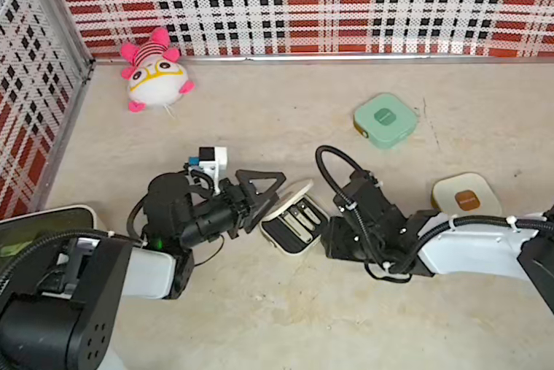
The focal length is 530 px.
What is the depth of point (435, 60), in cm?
130.5
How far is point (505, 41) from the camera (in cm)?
125.0
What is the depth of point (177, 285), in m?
0.72
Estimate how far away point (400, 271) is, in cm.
67.6
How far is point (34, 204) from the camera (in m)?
1.06
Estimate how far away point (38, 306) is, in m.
0.48
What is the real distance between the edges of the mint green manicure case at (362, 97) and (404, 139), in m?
0.13
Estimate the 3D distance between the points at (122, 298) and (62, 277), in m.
0.07
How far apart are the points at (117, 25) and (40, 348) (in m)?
0.87
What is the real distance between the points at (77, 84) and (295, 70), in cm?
51.9
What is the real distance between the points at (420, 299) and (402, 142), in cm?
31.5
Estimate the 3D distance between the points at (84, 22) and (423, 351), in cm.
96.0
